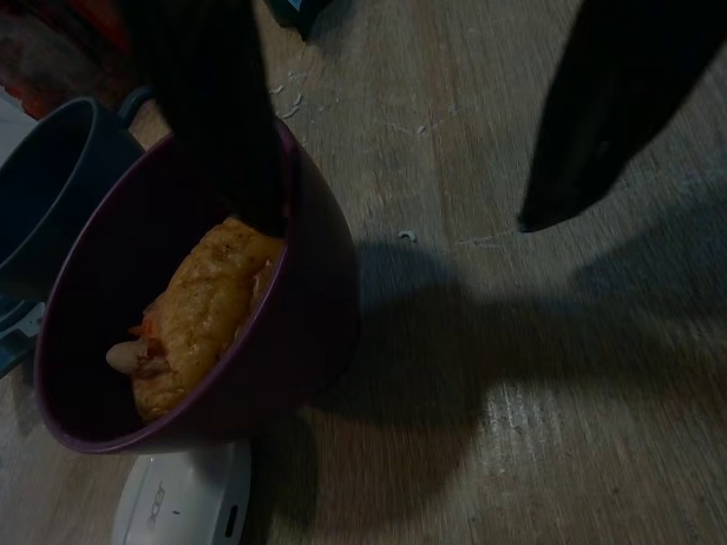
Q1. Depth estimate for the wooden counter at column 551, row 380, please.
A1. 11.5 cm

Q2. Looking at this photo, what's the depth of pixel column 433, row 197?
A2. 16.4 cm

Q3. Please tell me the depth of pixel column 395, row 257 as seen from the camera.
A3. 16.0 cm

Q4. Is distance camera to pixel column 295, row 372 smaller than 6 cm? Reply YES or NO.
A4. NO

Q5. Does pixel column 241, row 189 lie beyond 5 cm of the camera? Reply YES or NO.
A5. YES

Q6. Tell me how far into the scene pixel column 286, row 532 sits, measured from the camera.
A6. 14.0 cm

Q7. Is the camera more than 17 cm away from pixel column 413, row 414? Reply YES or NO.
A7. NO

